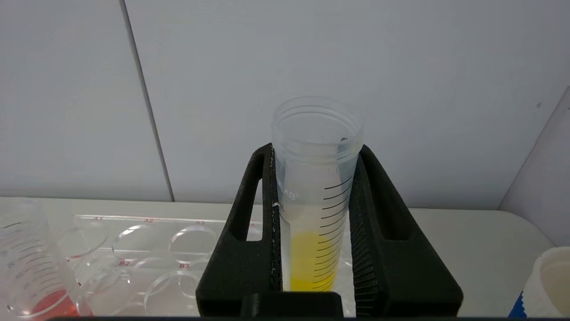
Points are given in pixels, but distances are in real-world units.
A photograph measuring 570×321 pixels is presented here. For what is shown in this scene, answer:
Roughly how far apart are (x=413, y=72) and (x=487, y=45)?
6.4 cm

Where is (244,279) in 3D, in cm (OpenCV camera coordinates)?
(-1.1, 2.8, 7.1)

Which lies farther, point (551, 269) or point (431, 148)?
point (431, 148)

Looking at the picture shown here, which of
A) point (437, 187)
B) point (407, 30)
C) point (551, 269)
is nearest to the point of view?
point (551, 269)

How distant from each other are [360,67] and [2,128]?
36.0cm

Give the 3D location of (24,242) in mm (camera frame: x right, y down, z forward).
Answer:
(-141, 42, 154)

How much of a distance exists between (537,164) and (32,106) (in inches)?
20.40

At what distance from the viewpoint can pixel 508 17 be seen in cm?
23.9

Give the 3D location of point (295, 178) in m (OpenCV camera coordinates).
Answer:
(0.003, 0.005, 0.109)

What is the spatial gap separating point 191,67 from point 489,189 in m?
0.351

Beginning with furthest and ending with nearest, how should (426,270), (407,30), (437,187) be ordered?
(437,187) → (407,30) → (426,270)

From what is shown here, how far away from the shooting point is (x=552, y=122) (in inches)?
11.39

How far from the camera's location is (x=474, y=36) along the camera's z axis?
0.807 feet

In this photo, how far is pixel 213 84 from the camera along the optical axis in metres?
0.268

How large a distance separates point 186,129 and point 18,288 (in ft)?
0.576

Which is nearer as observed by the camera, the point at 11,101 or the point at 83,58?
the point at 83,58

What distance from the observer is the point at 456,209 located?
1.153 ft

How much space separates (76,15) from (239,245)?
264 mm

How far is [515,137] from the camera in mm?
301

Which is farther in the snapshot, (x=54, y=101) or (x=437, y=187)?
(x=437, y=187)

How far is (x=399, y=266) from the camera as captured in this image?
0.073 meters

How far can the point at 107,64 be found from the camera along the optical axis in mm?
257

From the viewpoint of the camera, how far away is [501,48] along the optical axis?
0.252 metres
